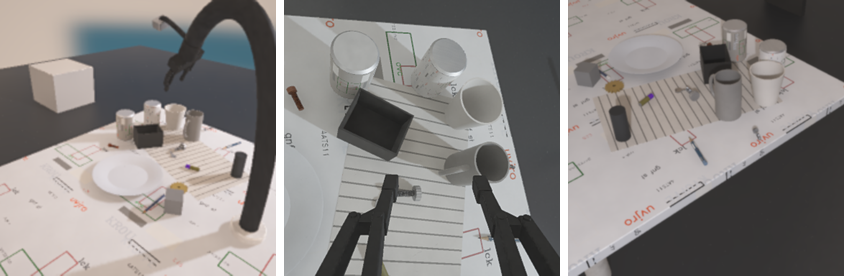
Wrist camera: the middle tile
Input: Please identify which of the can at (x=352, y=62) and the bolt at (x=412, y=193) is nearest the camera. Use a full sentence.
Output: Of the bolt at (x=412, y=193) and the can at (x=352, y=62), the one nearer the lens is the can.
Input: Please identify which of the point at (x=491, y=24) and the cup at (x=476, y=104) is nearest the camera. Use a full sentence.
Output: Of the cup at (x=476, y=104) and the point at (x=491, y=24), the one nearer the lens is the cup at (x=476, y=104).
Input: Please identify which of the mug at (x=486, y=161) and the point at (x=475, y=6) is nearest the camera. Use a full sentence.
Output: Of the point at (x=475, y=6) and the mug at (x=486, y=161), the one nearer the lens is the mug at (x=486, y=161).
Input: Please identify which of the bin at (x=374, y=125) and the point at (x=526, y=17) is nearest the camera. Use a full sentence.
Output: Of the point at (x=526, y=17) and the bin at (x=374, y=125), the one nearer the lens is the bin at (x=374, y=125).
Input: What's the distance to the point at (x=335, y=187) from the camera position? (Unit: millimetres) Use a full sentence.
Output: The point at (x=335, y=187) appears at a camera distance of 426 mm.
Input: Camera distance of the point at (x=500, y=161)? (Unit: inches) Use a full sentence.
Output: Looking through the camera, the point at (x=500, y=161) is about 18 in away.
